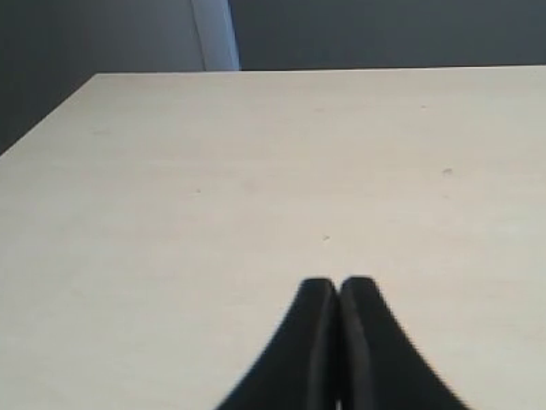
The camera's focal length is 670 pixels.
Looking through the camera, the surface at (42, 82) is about 1.16 meters away.
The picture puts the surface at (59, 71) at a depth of 1.14 meters.
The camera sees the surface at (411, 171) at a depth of 0.53 meters.
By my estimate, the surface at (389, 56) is 1.01 meters from the camera.
